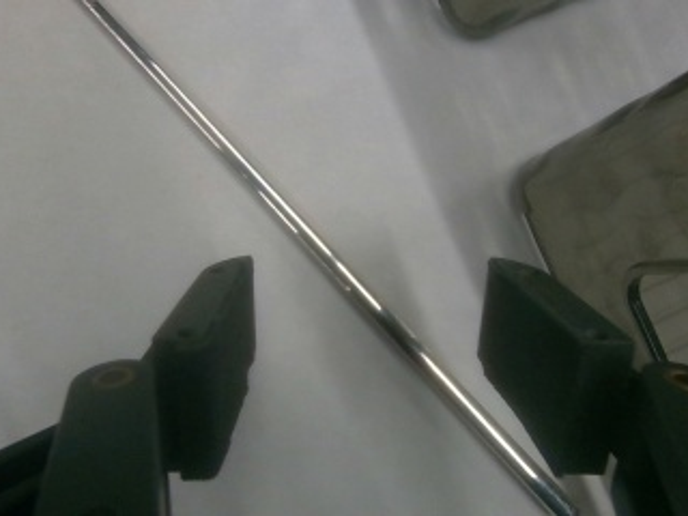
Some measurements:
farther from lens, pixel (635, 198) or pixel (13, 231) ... pixel (13, 231)
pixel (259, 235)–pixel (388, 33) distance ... 7.3 cm
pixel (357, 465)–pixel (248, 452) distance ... 3.2 cm
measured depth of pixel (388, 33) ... 14.2 cm
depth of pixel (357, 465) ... 13.5 cm
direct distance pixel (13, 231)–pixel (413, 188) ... 11.5 cm
